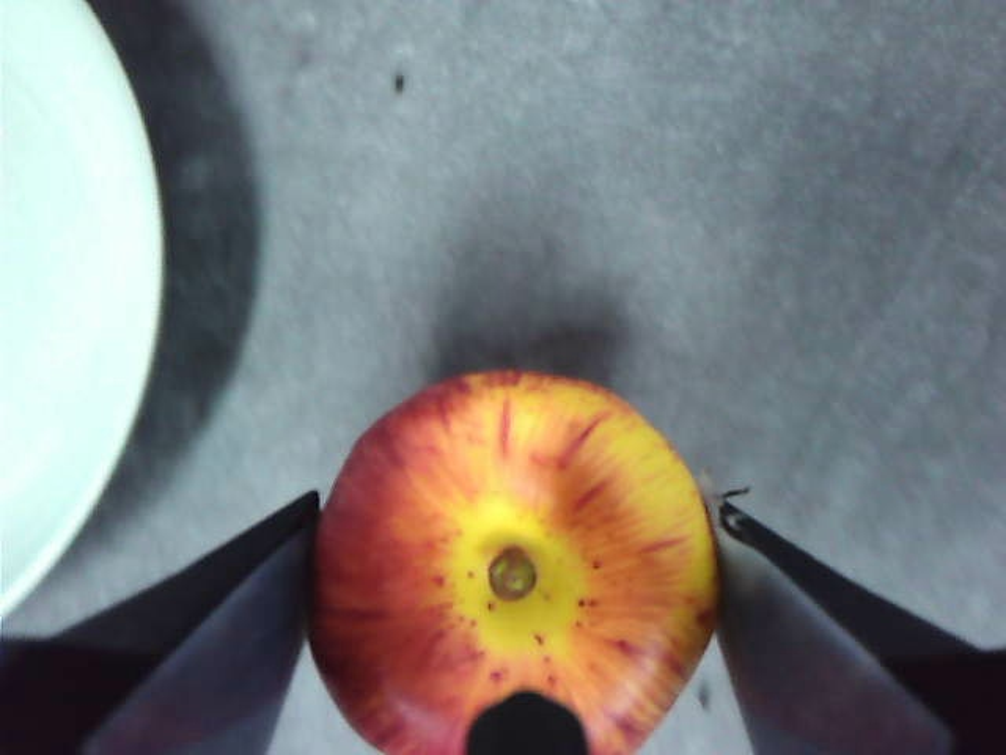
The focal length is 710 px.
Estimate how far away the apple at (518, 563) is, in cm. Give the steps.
Physical span ≈ 6.3 cm
Edge pixels: (315, 563), (715, 563)
Span in pixels = 715 - 315 = 400 px
Depth = focal length · physical span / span in pixels = 710 · 6.3 / 400 = 11.2 cm
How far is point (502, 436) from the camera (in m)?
0.11
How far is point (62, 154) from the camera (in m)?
0.17
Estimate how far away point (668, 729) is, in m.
0.17
